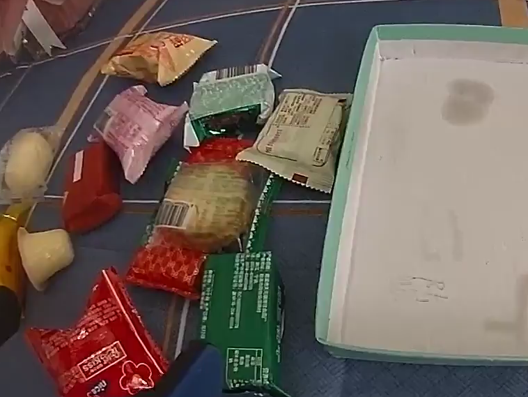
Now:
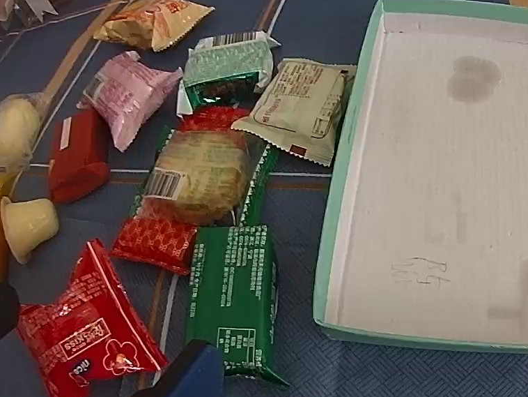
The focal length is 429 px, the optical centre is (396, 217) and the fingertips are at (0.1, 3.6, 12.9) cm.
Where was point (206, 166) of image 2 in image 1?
[213, 196]
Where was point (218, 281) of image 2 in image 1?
[226, 305]
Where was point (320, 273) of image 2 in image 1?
[322, 294]
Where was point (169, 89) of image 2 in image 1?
[176, 122]
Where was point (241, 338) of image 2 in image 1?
[249, 358]
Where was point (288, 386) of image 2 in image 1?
out of view
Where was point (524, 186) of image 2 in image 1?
[519, 203]
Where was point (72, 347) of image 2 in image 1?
[90, 368]
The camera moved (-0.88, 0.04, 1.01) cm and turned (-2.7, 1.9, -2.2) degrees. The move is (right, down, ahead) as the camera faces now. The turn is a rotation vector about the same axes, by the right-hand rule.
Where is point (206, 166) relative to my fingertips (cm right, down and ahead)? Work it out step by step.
Same point in image 1: (213, 196)
Lens distortion: too large to triangulate
Estimated depth ≈ 21.2 cm
Right of the camera ≈ -10.2 cm
Down from the camera ≈ -2.7 cm
Offset = (right, down, depth) − fingertips = (-10.2, -2.7, 21.2) − (0.1, 3.6, 12.9) = (-10.3, -6.3, 8.3) cm
Between the fingers? no
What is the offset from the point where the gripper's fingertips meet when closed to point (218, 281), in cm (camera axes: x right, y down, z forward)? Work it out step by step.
Same point in image 1: (226, 305)
Lens distortion: large, but it has little effect on this depth
Without the rotation = (226, 305) rotated by (2.7, -1.9, 2.2) degrees = (208, 278)
Shift in x = 208 − 218 = -10 px
Pixels from centre = 208 − 396 = -188 px
Depth = (focal length × move right − pixels from centre × move ahead) / shift = (429 × (-0.88) − (-188) × 1.01) / (-10) = (-377.52 − (-189.88)) / (-10) = -187.64 / (-10) = 18.8 cm
Right of the camera ≈ -8.4 cm
Down from the camera ≈ 3.0 cm
Offset = (right, down, depth) − fingertips = (-8.4, 3.0, 18.8) − (0.1, 3.6, 12.9) = (-8.5, -0.6, 5.9) cm
Between the fingers? no
